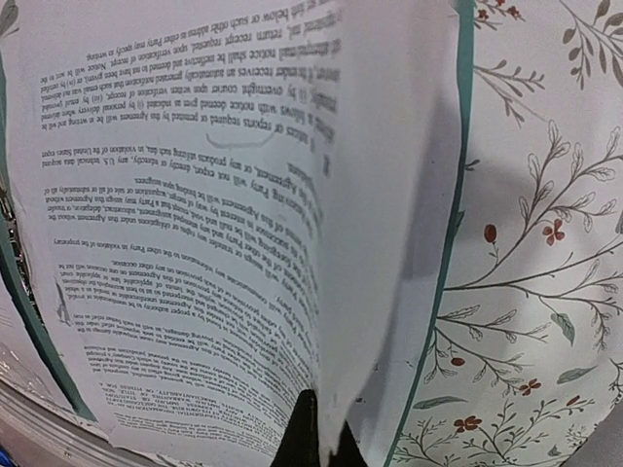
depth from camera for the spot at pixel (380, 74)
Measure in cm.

The camera is 9.7 cm from the spot at pixel (380, 74).

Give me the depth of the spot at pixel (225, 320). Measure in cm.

Somewhere near 14.1 cm.

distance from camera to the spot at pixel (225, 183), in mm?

Its depth is about 117 mm.

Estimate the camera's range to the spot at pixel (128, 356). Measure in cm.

About 15.8 cm.

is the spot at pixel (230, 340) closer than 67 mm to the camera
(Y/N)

N

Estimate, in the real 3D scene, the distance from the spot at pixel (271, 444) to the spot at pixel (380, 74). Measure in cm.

Straight line: 20.3 cm.

